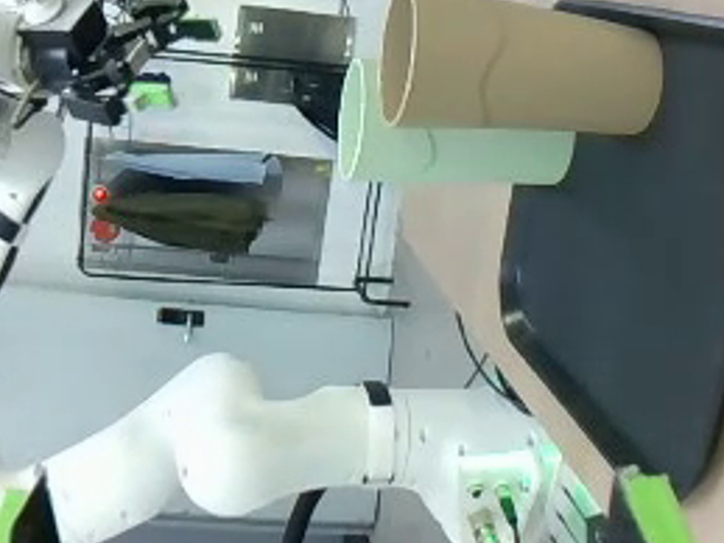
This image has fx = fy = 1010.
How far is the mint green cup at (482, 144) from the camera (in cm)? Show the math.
Physical size ≈ 16.8 cm
Opposite edges: (340, 116), (567, 162)
Size in the image = √((567 − 340)² + (162 − 116)²) = 232 px
Depth = focal length × physical size / size in the image = 1010 × 16.8 / 232 = 73.1 cm
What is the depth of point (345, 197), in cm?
449.0
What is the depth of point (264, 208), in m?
4.37
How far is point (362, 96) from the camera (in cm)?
69.5
